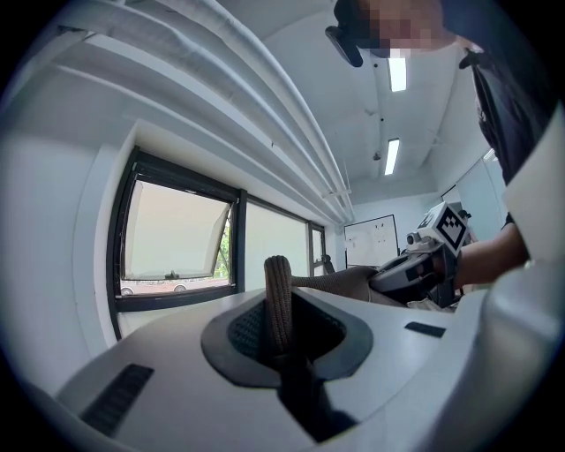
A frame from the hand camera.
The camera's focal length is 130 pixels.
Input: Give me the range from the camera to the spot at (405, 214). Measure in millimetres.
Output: I'd say 2912mm.
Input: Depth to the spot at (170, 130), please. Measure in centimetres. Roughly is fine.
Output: The spot at (170, 130) sits about 49cm away.
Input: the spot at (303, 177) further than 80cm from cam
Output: Yes
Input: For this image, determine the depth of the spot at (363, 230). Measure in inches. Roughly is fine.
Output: Approximately 98in.
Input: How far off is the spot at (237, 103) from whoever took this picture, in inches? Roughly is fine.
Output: Maybe 22in.
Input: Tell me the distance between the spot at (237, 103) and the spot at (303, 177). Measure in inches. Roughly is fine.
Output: About 42in, straight-line.
